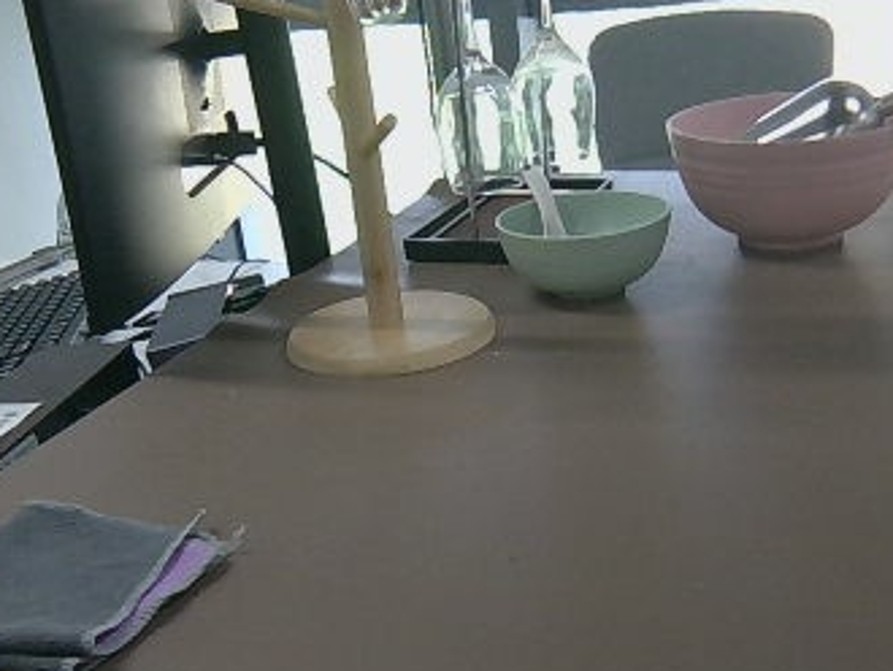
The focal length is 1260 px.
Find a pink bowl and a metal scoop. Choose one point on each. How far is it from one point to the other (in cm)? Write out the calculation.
Pink bowl: at (780, 193), depth ≈ 95.2 cm
Metal scoop: at (829, 109), depth ≈ 99.5 cm
Gap in the image plane ≈ 8.9 cm
Depth gap = 99.5 - 95.2 = 4.3 cm
Total distance = √(gap in the image plane² + depth gap²) = √(8.9² + 4.3²) = 9.9 cm
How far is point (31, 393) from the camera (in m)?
0.979
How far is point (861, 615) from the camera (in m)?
0.531
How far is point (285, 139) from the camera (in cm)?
109.5
